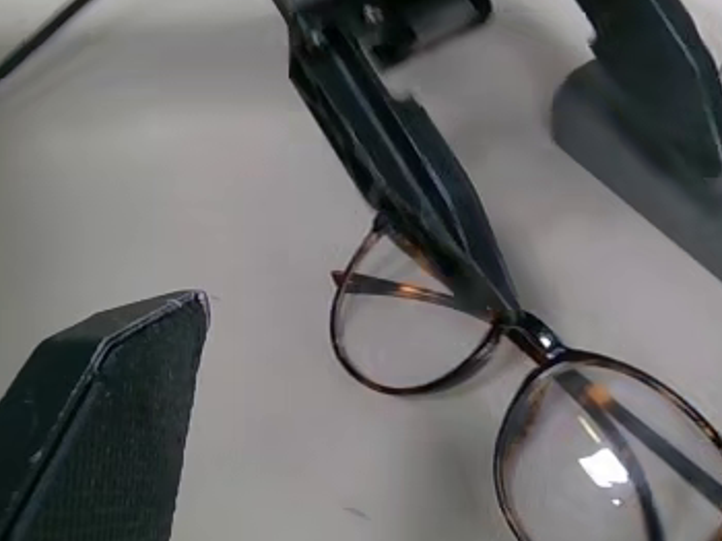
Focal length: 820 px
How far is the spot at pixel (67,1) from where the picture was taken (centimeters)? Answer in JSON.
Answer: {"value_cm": 36.5}
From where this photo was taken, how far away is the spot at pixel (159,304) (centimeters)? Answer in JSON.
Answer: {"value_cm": 9.1}
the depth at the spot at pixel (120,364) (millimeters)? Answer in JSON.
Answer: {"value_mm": 76}
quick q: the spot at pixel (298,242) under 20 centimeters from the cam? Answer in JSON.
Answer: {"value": false}
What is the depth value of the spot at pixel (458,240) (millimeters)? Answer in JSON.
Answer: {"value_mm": 198}
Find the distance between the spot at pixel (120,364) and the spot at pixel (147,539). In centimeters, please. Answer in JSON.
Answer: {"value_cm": 1.9}
